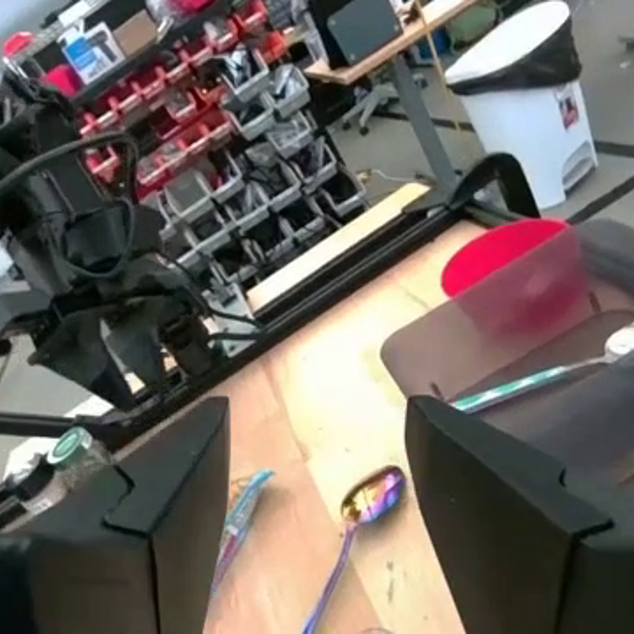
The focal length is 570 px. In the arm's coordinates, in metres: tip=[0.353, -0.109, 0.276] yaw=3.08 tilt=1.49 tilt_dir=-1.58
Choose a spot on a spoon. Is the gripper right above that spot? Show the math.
Spoon: at (374, 495)
Spot straight below the gripper: below the image
Error right in the image ~ -0.061 m
Error up in the image ~ 0.243 m
Image right, in the arm's axes = (cos(yaw), sin(yaw)) = (cos(3.08), sin(3.08)) = (-0.998, 0.062)
Image up, in the arm's axes = (-sin(yaw), cos(yaw)) = (-0.062, -0.998)
Move = error right * image right + error up * image up = -0.061 * (-0.998, 0.062) + 0.243 * (-0.062, -0.998) = (0.046, -0.246) m
Goal = tip + move = (0.353, -0.109) + (0.046, -0.246) = (0.399, -0.355) m
Length of the move = sqrt(0.046**2 + (-0.246)**2) = 0.250 m
Lined up (within 0.02 m)? 0.250 >= 0.02, so no
